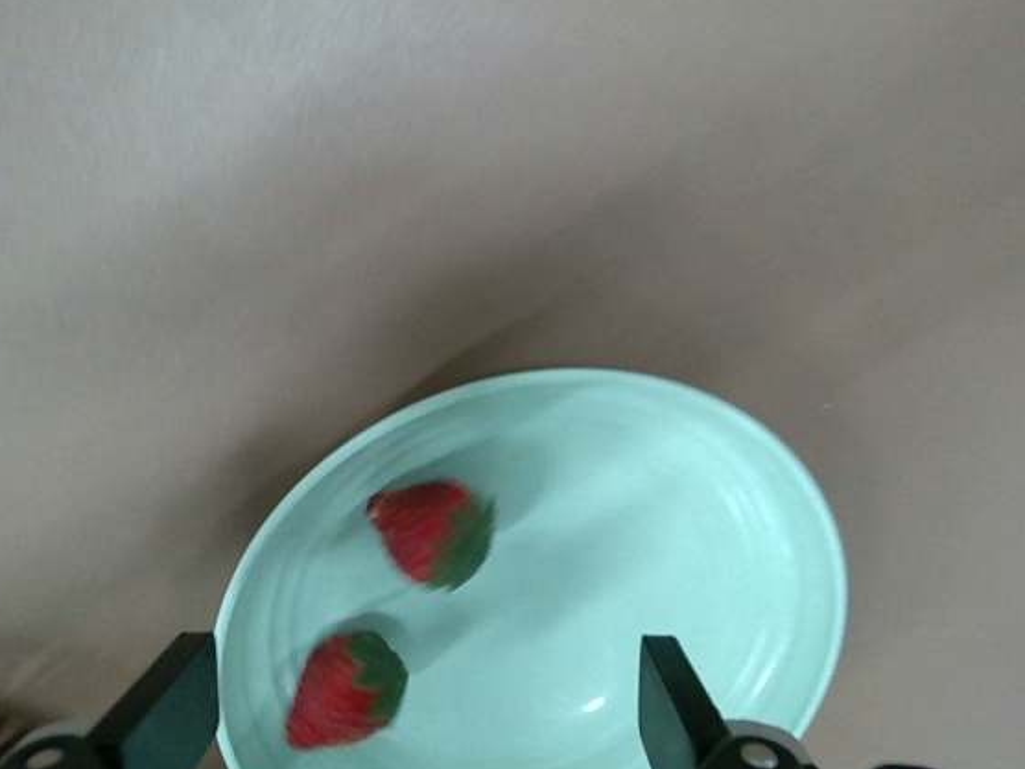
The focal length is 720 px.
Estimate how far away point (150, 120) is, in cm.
17.6
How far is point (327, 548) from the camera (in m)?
0.213
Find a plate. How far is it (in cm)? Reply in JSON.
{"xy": [657, 515], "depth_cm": 22.7}
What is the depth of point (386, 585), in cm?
22.2
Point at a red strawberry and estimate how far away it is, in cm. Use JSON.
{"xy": [353, 677], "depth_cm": 21.9}
